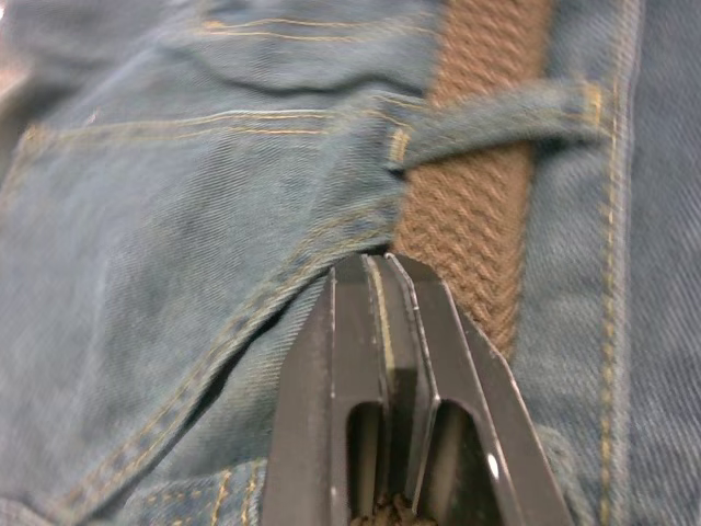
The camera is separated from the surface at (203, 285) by 13 cm.
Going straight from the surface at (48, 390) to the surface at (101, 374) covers 3 cm.
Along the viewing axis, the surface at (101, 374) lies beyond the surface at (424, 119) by 3 cm.
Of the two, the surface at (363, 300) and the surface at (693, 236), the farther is the surface at (693, 236).
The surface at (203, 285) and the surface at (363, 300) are 8 cm apart.
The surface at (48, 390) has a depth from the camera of 15 cm.
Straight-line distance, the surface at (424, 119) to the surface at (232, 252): 7 cm.
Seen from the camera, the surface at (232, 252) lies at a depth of 13 cm.
